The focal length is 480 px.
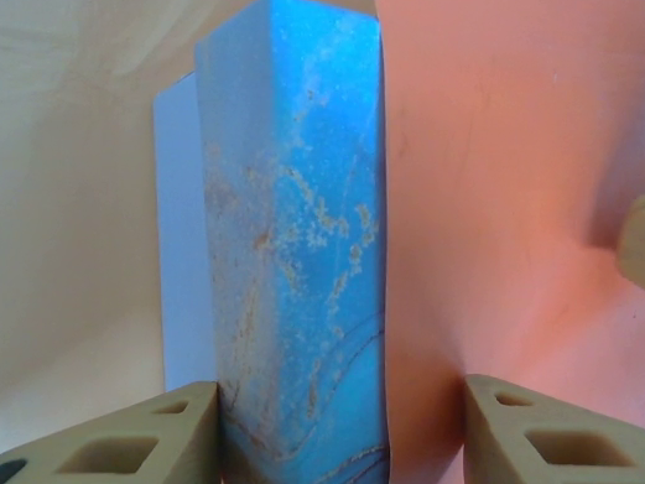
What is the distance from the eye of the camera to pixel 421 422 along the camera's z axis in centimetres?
8.1

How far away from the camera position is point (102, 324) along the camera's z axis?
4.69 inches

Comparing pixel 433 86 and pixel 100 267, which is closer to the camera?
pixel 433 86

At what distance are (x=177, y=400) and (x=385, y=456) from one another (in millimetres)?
36

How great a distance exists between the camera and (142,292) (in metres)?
0.124

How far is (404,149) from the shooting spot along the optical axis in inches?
2.93

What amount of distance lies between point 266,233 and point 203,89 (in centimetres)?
2.9

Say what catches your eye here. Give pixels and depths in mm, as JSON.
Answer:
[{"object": "gift box", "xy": [296, 243], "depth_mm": 65}]

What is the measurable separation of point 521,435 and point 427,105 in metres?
0.052

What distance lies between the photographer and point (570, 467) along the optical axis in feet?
0.201

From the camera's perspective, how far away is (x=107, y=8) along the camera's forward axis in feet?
0.373

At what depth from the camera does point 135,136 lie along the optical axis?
0.393 ft

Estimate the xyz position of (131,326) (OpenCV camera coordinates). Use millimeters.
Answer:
(-48, 21, 123)

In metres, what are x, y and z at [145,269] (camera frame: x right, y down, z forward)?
(-0.045, 0.007, 0.124)

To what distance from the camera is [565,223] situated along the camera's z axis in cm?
10.5

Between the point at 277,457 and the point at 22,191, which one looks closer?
the point at 277,457

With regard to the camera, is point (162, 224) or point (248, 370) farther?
point (162, 224)
